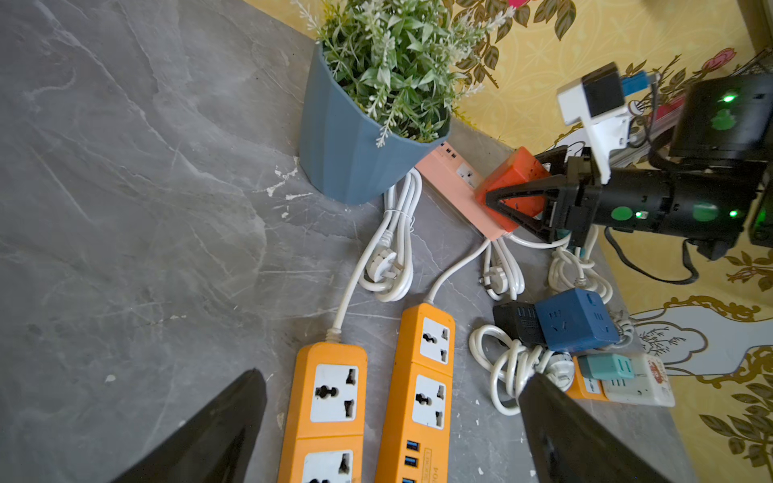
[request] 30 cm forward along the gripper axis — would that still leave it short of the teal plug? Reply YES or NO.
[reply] NO.
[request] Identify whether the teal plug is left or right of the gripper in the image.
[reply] Right.
